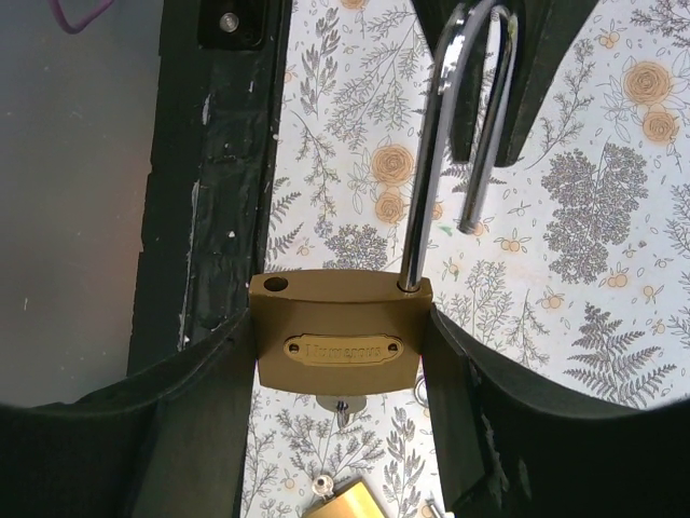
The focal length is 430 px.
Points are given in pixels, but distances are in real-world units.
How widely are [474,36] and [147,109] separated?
16.48 inches

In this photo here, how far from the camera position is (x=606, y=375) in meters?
0.368

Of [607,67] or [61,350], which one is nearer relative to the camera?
[607,67]

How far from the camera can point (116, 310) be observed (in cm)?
42.8

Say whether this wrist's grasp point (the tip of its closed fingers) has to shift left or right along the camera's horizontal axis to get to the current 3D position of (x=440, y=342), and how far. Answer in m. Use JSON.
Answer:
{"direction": "right", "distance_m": 0.027}

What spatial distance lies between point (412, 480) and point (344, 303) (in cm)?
32.3

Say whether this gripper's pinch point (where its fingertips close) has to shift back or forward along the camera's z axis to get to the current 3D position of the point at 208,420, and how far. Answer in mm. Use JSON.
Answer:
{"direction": "back", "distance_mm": 59}

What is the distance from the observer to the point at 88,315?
432mm

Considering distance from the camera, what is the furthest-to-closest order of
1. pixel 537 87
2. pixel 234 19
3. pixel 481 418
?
1. pixel 234 19
2. pixel 537 87
3. pixel 481 418

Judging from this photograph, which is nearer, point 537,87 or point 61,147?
point 537,87

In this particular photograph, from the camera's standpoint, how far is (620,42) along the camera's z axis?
38.1cm

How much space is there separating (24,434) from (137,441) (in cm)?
1.8

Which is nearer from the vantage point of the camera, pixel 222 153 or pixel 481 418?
pixel 481 418

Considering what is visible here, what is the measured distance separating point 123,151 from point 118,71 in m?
0.087

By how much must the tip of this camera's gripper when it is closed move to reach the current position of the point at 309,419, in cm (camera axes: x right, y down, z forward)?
(-3.2, 12.7, 24.9)

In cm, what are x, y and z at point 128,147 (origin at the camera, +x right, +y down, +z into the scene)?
(-22.5, -12.1, 43.6)

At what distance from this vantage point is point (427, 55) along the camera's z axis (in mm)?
401

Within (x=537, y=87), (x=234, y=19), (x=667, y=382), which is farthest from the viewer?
(x=234, y=19)

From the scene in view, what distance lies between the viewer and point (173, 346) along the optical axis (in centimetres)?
41.7

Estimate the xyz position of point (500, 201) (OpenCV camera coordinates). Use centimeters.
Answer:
(14.2, -5.7, 38.7)

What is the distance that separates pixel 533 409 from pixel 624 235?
38.1 centimetres

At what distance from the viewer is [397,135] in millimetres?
401

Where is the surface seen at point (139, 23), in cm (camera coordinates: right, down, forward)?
(-21.7, -25.3, 44.2)

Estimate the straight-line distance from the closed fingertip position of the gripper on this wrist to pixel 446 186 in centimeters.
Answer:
27.7

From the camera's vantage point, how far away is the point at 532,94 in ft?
0.413

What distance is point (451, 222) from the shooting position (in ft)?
1.282

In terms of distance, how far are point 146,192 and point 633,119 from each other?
0.469 meters
